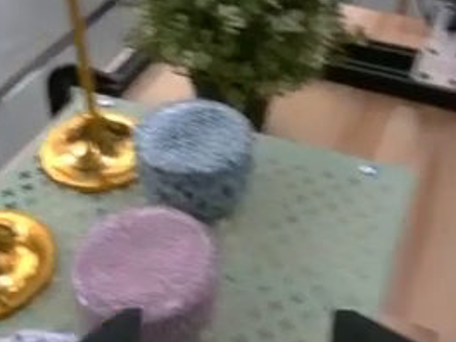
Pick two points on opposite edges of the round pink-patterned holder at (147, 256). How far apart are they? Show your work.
Actual size ≈ 6.1 cm
Edge pixels: (80, 245), (211, 311)
Size in pixels = √((211 - 80)² + (311 - 245)²) = 147 px
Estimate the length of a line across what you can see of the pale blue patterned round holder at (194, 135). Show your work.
Actual size ≈ 5.5 cm
Edge pixels: (139, 160), (253, 160)
Size in pixels = 253 - 139 = 114 px
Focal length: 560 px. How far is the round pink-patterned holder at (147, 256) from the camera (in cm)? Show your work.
Depth = focal length · actual size / size in pixels = 560 · 6.1 / 147 = 23.2 cm
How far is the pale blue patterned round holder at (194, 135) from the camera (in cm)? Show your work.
Depth = focal length · actual size / size in pixels = 560 · 5.5 / 114 = 27.0 cm
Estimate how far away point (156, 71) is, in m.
0.642
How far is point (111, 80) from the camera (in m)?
0.583
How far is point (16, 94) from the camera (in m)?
2.078
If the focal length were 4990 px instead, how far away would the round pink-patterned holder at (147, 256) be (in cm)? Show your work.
Depth = focal length · actual size / size in pixels = 4990 · 6.1 / 147 = 207.1 cm
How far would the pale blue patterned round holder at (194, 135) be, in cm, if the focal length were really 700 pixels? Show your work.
Depth = focal length · actual size / size in pixels = 700 · 5.5 / 114 = 33.8 cm
